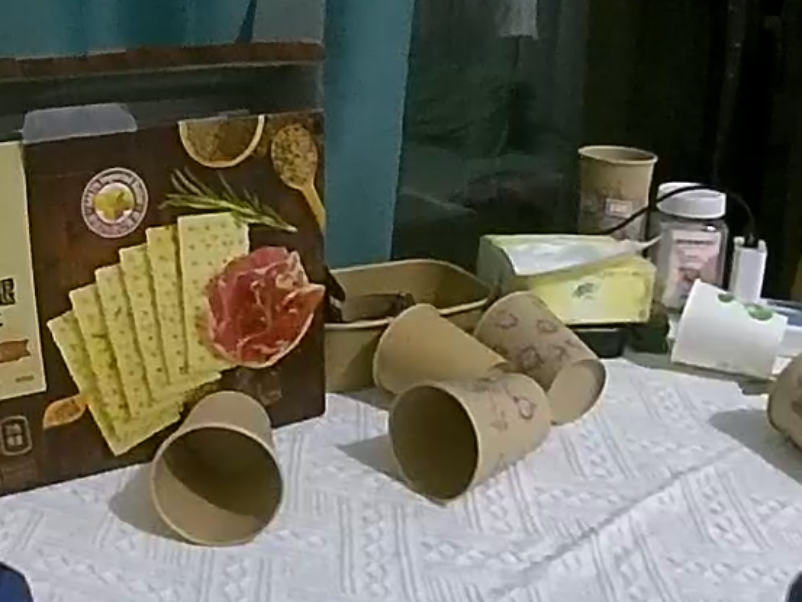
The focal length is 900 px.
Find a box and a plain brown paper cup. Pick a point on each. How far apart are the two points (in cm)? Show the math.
Box: pixel (41, 253), depth: about 48.7 cm
Plain brown paper cup: pixel (218, 469), depth: about 52.6 cm
Difference across the image: about 16.2 cm
Depth difference = 52.6 - 48.7 = 3.9 cm
Straight-line distance = sqrt(difference across the image^2 + depth difference^2) = sqrt(16.2^2 + 3.9^2) = 16.7 cm
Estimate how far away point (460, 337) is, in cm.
63.7
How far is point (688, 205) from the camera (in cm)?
81.9
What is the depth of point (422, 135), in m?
1.537
